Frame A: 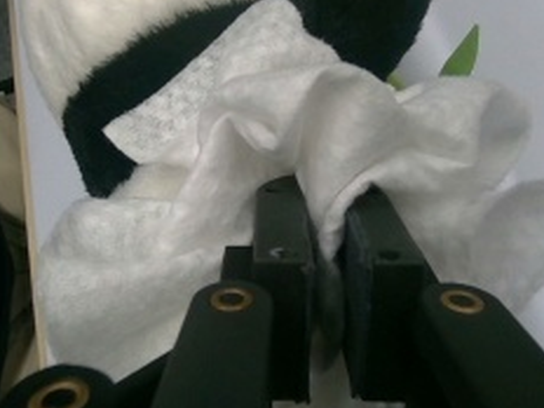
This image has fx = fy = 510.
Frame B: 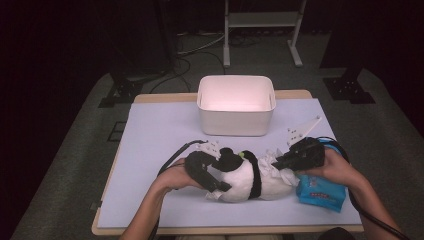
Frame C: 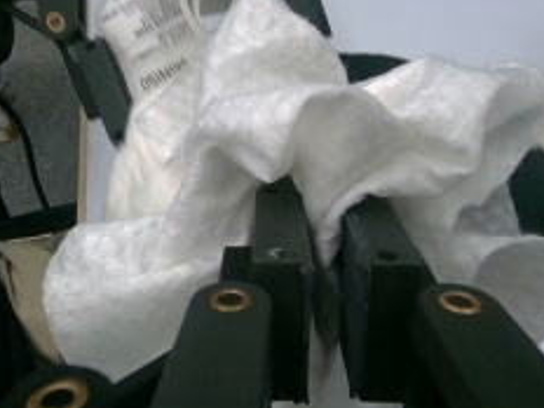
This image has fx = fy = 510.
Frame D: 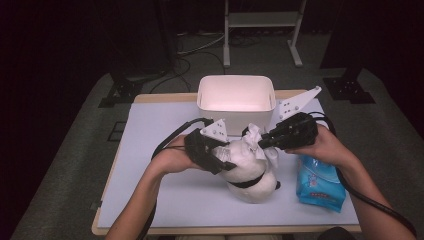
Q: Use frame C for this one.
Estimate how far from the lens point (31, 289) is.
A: 17.0 in.
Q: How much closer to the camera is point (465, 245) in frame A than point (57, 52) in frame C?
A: 52.4 in.
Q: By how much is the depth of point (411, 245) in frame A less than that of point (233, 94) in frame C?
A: 0.9 in.
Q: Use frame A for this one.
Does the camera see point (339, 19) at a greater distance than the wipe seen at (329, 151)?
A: Yes.
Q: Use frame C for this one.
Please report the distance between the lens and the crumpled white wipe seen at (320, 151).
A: 3.6 in.
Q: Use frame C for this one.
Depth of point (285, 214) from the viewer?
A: 3.5 in.
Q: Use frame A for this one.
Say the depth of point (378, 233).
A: 3.2 in.
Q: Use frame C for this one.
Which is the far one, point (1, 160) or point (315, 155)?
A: Point (1, 160).
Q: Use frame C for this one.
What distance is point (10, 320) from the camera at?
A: 16.2 in.
